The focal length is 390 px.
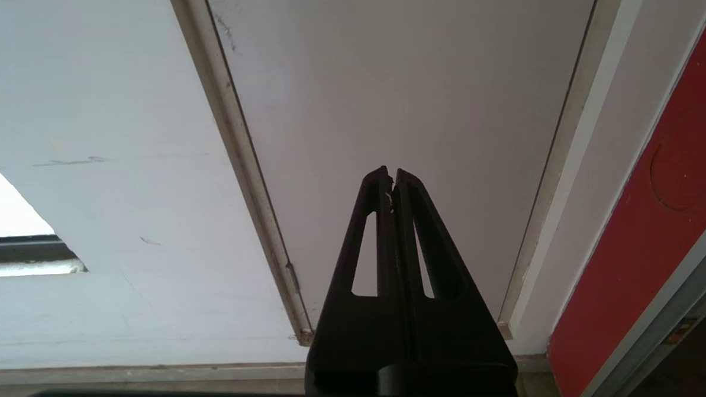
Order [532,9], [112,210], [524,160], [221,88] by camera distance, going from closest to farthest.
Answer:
[532,9], [221,88], [524,160], [112,210]

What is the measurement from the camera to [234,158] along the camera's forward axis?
2.104 feet

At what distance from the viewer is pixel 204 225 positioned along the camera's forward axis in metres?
0.738

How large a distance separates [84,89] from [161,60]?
13.4 cm

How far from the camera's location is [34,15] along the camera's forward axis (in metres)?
0.488

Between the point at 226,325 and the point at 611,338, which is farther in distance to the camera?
the point at 226,325

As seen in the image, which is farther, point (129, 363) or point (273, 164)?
point (129, 363)

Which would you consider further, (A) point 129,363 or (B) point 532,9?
(A) point 129,363

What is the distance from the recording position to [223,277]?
851mm

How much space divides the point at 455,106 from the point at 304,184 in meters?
0.295

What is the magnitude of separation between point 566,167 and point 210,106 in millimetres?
584

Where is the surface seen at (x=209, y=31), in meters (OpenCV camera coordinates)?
(-0.195, -0.228, 0.524)

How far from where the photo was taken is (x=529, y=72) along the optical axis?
1.805 ft

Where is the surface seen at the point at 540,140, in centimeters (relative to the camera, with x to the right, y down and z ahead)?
(30.9, -9.6, 62.7)

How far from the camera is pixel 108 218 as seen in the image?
732 mm

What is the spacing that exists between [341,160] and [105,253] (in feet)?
1.789

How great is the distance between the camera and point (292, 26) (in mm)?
516

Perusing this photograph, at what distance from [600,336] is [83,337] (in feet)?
4.145

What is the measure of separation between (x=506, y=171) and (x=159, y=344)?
3.283 feet

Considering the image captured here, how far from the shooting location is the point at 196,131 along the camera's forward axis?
0.597 metres

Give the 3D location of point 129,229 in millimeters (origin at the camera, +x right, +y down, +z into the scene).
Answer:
(-436, 61, 754)

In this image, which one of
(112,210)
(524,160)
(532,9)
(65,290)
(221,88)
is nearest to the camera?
(532,9)

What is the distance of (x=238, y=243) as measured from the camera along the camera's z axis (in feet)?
2.536
